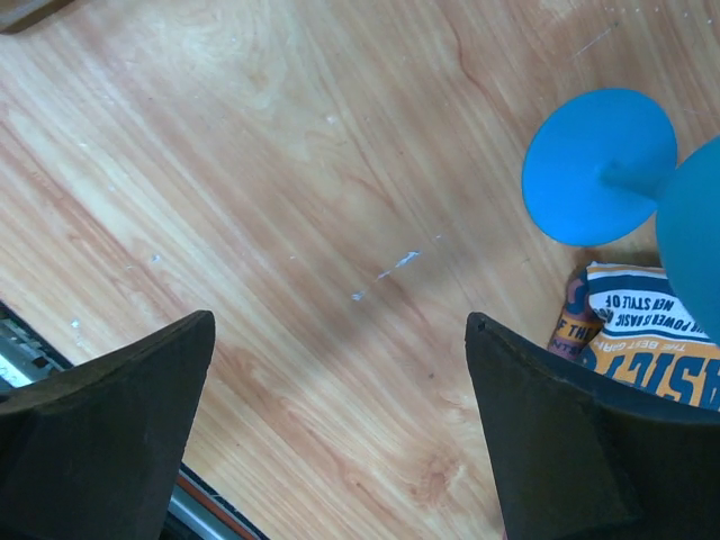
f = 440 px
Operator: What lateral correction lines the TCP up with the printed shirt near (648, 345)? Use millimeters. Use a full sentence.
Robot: The lateral move that lines the hand up with the printed shirt near (648, 345) is 153 millimeters right.
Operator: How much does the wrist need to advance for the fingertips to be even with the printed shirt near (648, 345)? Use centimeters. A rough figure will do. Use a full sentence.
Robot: For the fingertips to be even with the printed shirt near (648, 345), the arm must advance 3 centimeters.
